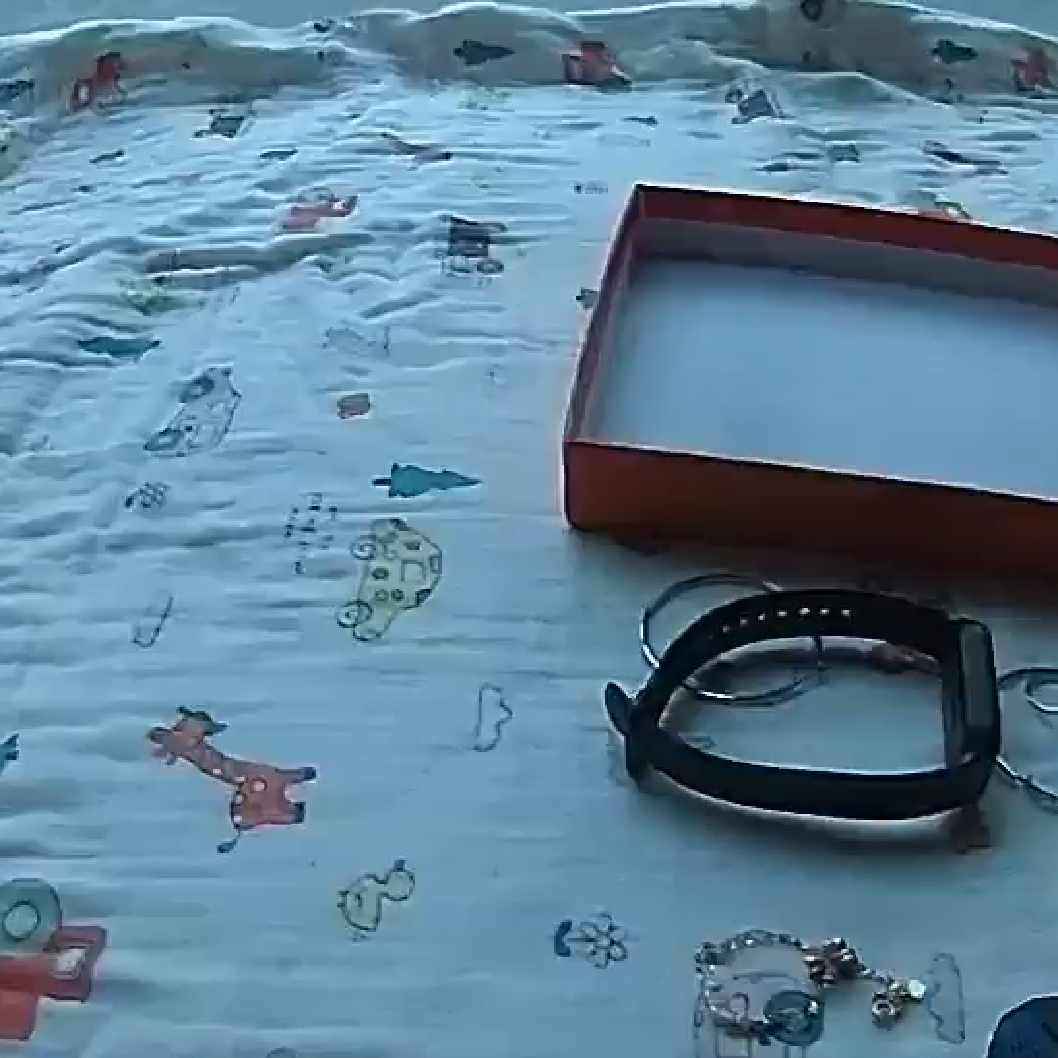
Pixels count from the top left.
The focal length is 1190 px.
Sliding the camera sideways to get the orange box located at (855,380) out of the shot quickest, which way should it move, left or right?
left
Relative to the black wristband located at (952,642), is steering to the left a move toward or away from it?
away from
